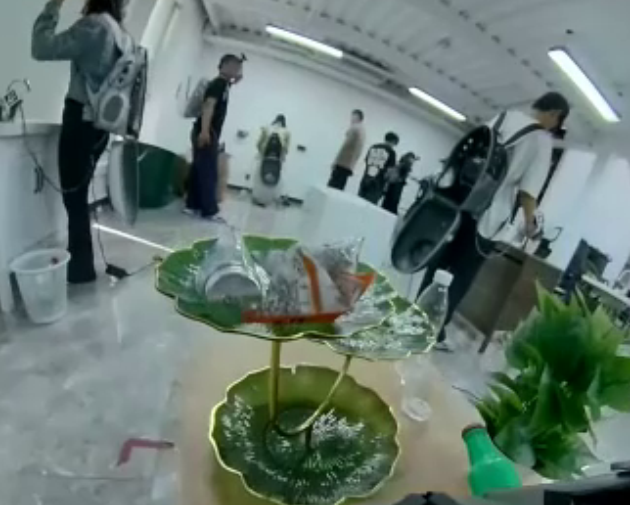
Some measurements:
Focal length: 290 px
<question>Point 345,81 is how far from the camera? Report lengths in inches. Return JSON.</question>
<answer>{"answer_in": 205.9}</answer>
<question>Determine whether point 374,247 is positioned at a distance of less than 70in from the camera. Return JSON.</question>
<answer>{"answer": false}</answer>
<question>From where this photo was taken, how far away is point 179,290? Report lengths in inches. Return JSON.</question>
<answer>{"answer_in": 7.4}</answer>
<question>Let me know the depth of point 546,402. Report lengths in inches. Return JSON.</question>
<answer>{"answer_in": 6.8}</answer>
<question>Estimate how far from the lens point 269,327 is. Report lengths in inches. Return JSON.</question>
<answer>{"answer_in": 6.6}</answer>
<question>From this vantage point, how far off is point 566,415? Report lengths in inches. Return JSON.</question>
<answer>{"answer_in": 6.2}</answer>
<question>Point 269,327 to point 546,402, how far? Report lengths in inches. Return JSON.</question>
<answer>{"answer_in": 9.1}</answer>
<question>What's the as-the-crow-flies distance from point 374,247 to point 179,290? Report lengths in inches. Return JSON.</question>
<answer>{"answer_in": 118.3}</answer>
